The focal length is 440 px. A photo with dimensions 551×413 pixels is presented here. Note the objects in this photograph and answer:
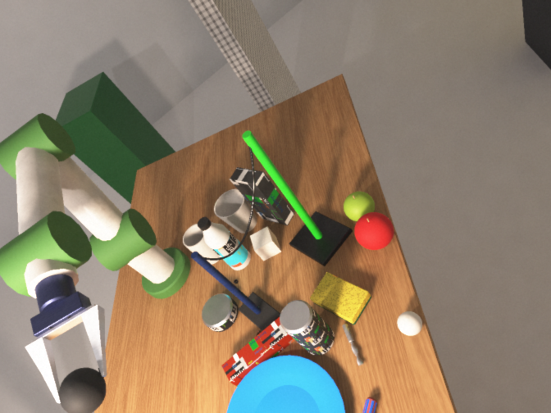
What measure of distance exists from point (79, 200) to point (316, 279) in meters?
0.558

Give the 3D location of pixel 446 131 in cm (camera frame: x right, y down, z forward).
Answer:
(85.8, -37.8, 230.3)

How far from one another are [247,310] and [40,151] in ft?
1.842

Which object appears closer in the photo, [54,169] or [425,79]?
[54,169]

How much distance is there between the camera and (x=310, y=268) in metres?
1.016

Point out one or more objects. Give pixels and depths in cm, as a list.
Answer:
- cup [230, 206]: 118.0 cm
- can [307, 327]: 80.0 cm
- ball [409, 323]: 80.6 cm
- bottle [224, 243]: 102.8 cm

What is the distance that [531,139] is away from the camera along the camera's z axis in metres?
2.063

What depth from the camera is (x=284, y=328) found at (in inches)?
32.08

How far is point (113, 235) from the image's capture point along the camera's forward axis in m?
1.019

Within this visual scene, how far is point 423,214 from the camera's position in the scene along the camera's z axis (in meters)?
2.082

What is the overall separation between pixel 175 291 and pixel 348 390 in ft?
1.722

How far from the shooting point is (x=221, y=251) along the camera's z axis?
3.414 ft

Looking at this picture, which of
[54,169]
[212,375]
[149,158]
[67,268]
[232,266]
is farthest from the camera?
[149,158]

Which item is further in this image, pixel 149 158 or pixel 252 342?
pixel 149 158

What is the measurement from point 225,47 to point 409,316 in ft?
4.780

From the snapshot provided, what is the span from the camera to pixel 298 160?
1246 mm

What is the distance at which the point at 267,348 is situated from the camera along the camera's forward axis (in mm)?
901

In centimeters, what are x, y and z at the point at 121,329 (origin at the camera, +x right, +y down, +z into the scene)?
(-41.4, 33.0, 116.9)
